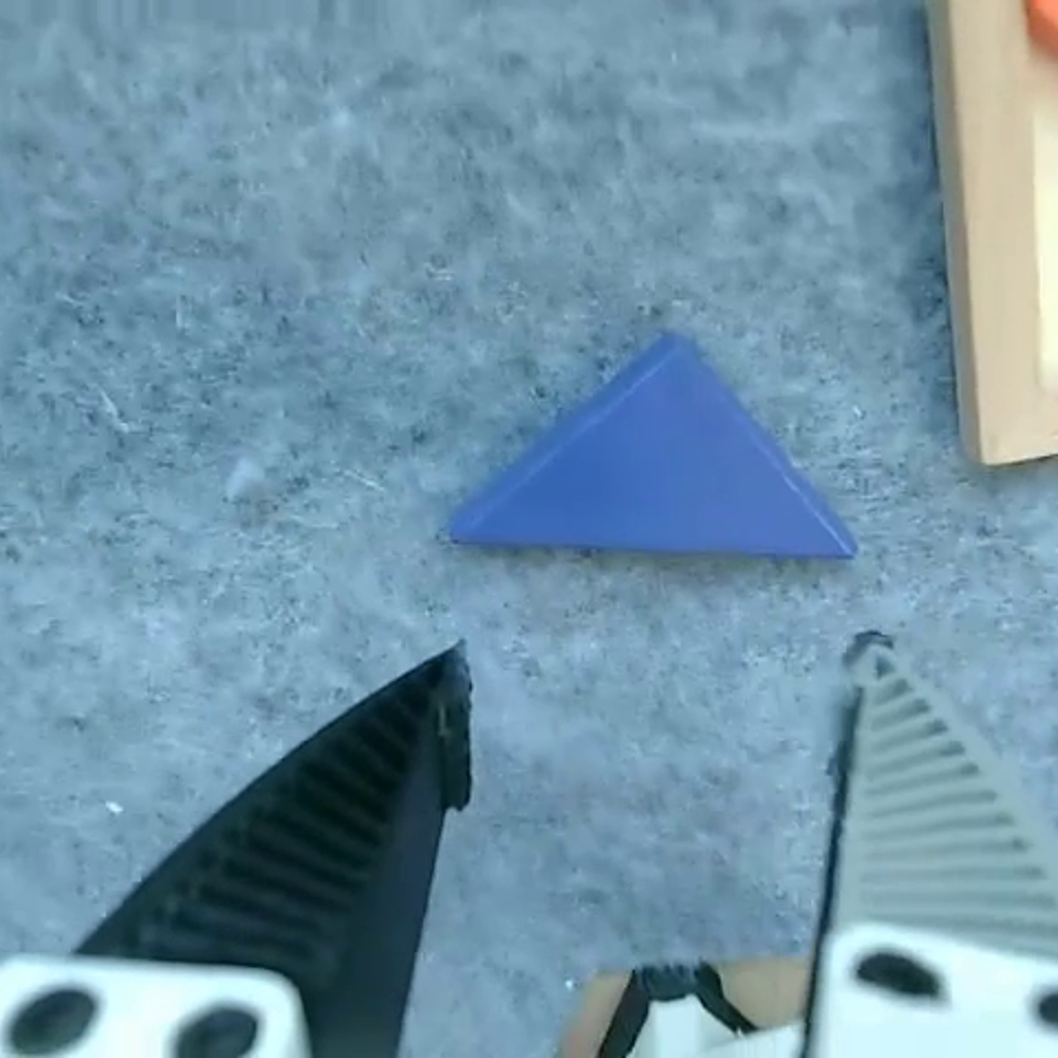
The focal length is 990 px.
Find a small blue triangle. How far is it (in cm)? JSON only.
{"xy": [664, 463], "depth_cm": 15.0}
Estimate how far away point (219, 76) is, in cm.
13.6
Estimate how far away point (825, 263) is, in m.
0.145
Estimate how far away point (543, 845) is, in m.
0.186
